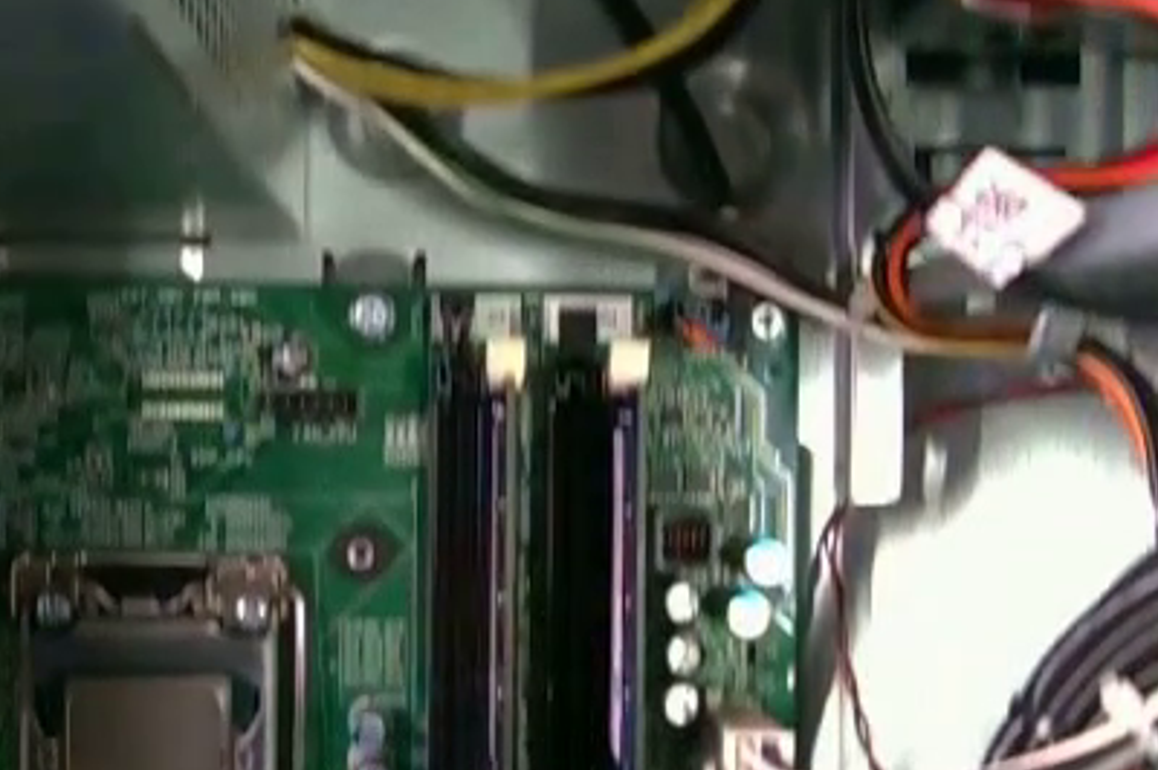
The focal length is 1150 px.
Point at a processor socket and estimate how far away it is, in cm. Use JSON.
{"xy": [151, 759], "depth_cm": 20.5}
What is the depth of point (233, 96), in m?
0.144
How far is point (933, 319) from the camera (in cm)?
19.2
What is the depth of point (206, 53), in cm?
12.7
